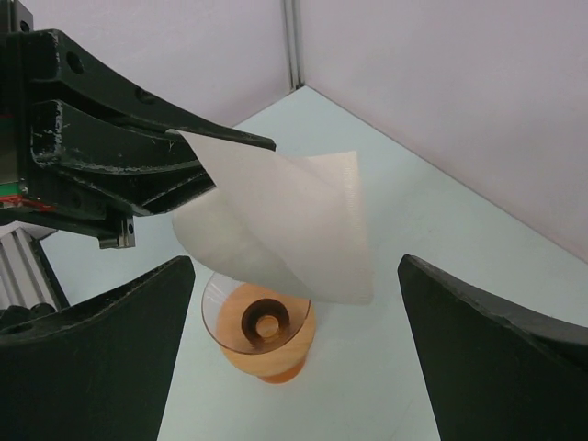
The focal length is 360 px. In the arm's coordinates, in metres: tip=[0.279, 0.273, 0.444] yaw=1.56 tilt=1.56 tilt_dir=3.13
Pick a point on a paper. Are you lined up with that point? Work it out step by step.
Paper: pixel (280, 224)
Going straight down, the gripper lands at: (299, 293)
Error right in the picture ≈ -0.007 m
Error up in the picture ≈ 0.027 m
Picture right, in the arm's axes = (cos(yaw), sin(yaw)) = (cos(1.56), sin(1.56)) = (0.011, 1.000)
Picture up, in the arm's axes = (-sin(yaw), cos(yaw)) = (-1.000, 0.011)
Move = error right × picture right + error up × picture up = -0.007 × (0.011, 1.000) + 0.027 × (-1.000, 0.011) = (-0.027, -0.007) m
New position = tip + move = (0.279, 0.273) + (-0.027, -0.007) = (0.252, 0.266) m
Distance to move = √((-0.027)² + (-0.007)²) = 0.028 m
Lined up (within 0.02 m)? 0.028 ≥ 0.02, so no
